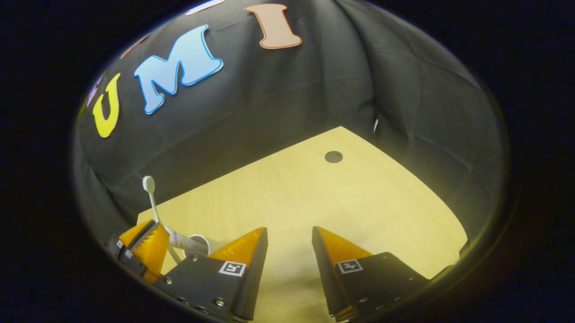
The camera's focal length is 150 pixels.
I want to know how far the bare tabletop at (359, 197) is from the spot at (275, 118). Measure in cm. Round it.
38
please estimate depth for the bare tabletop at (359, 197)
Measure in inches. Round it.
12
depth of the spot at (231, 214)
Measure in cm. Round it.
35
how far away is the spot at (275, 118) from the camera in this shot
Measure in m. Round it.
0.47
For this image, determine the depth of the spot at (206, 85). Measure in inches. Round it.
12
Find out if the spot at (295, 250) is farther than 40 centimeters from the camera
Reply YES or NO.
NO
